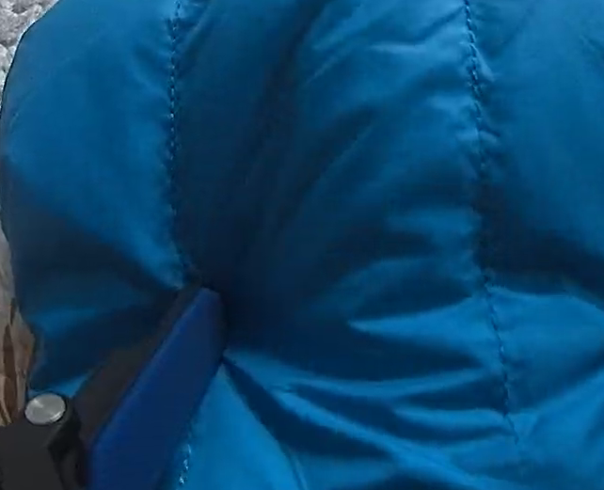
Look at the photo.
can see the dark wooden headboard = No
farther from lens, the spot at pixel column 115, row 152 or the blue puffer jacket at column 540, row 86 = spot at pixel column 115, row 152
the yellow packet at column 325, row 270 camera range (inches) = No yellow packet in this image
